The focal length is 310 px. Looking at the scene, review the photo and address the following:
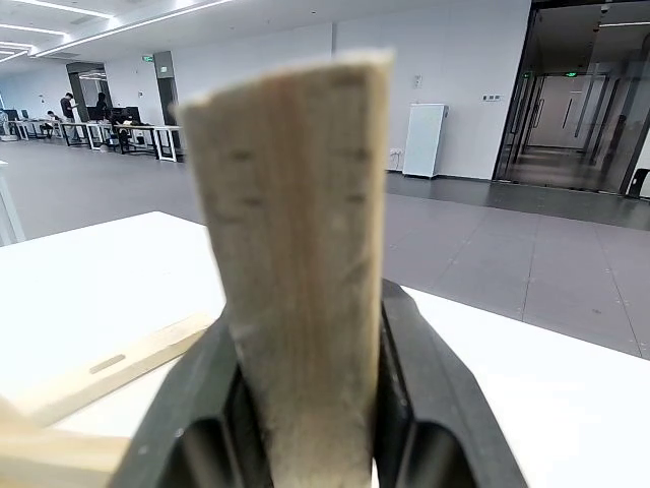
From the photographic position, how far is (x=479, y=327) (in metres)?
0.37

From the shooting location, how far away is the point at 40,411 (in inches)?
9.46

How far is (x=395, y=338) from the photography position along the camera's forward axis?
0.203 ft

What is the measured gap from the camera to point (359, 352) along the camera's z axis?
56 millimetres

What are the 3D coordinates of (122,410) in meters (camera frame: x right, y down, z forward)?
(-0.169, 0.124, 0.257)

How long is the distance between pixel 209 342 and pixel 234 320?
13mm

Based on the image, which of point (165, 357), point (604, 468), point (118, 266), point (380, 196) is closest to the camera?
point (380, 196)

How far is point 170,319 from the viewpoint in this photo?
37.0 centimetres

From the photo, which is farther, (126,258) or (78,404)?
(126,258)

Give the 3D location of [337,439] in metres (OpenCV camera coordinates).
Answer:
(0.003, 0.036, 0.062)

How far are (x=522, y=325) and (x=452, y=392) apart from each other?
389 millimetres

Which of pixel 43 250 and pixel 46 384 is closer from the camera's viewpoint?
pixel 46 384

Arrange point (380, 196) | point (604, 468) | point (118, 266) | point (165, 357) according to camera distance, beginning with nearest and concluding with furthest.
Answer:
point (380, 196) < point (604, 468) < point (165, 357) < point (118, 266)

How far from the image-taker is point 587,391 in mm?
283

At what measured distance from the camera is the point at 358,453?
6.3cm

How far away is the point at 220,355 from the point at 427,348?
41 mm

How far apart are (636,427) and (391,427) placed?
331mm

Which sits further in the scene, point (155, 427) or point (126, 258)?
point (126, 258)

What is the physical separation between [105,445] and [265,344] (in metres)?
0.18

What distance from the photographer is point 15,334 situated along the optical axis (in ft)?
1.13

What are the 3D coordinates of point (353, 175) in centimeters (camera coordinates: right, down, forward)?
(0.5, -1.4, 4.9)

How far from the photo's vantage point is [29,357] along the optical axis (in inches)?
12.23
